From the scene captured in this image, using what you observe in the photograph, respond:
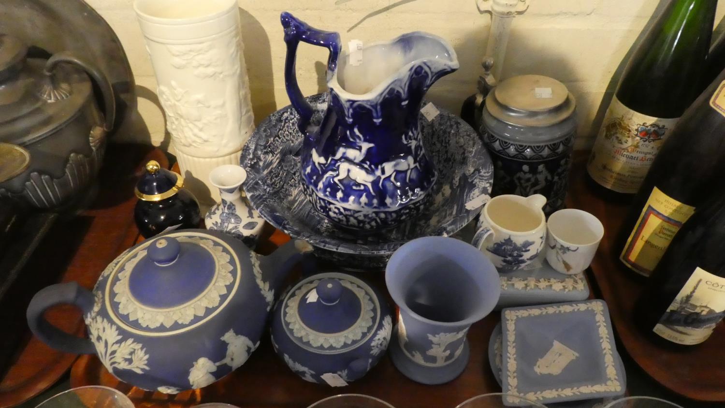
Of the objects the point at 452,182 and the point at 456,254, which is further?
the point at 452,182

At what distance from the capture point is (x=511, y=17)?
27.2 inches

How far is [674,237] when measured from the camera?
0.56 m

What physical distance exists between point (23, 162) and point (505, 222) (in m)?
0.60

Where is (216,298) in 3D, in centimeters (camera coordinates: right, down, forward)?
(-15, 10, 48)

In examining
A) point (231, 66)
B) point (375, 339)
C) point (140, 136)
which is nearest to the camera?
point (375, 339)

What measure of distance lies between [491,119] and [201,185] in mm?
449

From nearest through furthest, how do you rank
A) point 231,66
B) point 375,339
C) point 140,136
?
1. point 375,339
2. point 231,66
3. point 140,136

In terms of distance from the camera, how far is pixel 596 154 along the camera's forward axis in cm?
76

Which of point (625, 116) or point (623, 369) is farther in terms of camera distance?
point (625, 116)

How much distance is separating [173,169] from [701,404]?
2.75 ft

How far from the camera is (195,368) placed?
0.47 metres

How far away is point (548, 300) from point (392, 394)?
0.23 meters

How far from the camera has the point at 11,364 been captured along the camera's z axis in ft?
1.85

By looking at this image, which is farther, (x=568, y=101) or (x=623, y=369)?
(x=568, y=101)

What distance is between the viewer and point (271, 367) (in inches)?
21.8

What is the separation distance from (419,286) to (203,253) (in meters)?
0.25

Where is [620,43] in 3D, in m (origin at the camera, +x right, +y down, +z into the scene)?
(0.41, -0.25, 0.74)

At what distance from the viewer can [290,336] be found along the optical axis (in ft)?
1.61

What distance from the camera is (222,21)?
0.58 meters

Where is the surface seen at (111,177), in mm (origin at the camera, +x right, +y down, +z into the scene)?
(-428, -45, 805)

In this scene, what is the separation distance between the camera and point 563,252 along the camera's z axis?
23.5 inches

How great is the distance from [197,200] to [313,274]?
280 millimetres
